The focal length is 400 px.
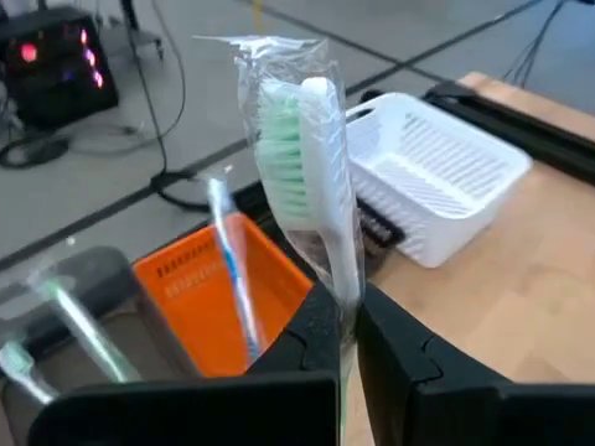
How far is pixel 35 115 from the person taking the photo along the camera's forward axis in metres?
2.106

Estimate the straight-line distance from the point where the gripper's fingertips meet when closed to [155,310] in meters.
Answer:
0.222

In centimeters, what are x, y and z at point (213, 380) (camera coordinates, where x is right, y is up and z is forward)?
(-0.8, -1.4, 3.6)

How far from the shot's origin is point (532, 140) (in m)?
0.551

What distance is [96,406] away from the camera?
3.6 centimetres

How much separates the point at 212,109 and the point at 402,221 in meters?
2.075

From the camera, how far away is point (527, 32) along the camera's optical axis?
3033 mm

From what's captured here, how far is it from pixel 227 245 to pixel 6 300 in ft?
0.563

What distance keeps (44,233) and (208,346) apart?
1585 mm

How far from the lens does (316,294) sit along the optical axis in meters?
0.097

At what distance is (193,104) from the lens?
232.5 centimetres

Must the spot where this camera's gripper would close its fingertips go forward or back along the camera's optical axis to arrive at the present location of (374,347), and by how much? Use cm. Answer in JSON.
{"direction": "back", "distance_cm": 3.1}

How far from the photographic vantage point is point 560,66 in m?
2.595

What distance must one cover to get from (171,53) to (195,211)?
162.6 cm

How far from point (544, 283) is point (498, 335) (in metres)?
0.089

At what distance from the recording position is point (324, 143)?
8.5 centimetres

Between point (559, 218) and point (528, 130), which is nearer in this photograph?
point (559, 218)

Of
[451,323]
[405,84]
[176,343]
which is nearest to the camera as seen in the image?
[176,343]

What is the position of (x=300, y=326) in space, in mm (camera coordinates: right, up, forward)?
(1, -20, 78)

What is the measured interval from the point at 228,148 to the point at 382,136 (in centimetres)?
157.8

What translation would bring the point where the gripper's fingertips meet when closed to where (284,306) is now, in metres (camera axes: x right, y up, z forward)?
(-0.026, -0.059, 0.269)

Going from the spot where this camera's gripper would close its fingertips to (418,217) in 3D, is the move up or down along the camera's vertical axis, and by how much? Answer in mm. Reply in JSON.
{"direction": "up", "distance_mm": 25}

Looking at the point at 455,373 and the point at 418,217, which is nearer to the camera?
the point at 455,373

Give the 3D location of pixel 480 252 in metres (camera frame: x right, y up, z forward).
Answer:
(0.199, -0.032, 0.430)

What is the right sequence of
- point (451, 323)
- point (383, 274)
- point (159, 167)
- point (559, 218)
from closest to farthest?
1. point (451, 323)
2. point (383, 274)
3. point (559, 218)
4. point (159, 167)

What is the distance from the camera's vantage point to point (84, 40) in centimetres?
209.9

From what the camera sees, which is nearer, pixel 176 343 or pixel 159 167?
pixel 176 343
